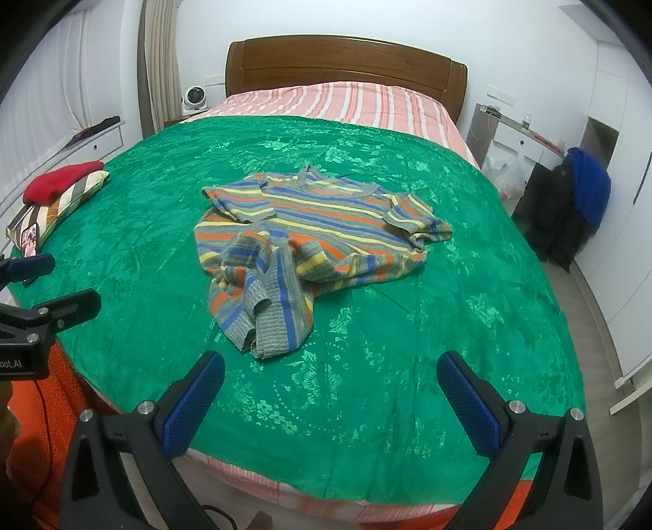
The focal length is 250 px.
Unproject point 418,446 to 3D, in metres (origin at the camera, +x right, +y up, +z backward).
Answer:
(0.087, -0.164, -0.196)

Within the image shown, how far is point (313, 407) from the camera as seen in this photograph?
0.705 ft

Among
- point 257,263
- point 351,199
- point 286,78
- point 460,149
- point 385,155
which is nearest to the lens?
point 257,263

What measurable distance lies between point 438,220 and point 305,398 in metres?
0.36

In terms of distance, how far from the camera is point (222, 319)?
247 millimetres

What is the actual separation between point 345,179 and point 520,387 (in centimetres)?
50.6

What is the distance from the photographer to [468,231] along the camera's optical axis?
440mm

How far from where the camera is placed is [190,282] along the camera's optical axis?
11.44 inches

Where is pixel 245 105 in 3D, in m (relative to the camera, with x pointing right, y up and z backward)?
(-0.542, 1.108, -1.244)

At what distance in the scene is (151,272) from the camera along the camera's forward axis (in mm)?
295

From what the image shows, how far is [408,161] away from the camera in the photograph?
2.245 feet

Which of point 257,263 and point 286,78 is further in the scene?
point 286,78

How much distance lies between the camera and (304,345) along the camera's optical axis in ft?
0.83

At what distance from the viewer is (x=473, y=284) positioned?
1.122 feet

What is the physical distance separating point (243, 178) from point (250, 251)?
1.048 ft

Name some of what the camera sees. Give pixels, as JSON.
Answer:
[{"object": "striped pillow", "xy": [61, 204]}, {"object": "red cloth", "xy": [61, 179]}]

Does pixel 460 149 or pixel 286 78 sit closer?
pixel 460 149

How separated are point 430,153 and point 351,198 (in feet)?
1.82
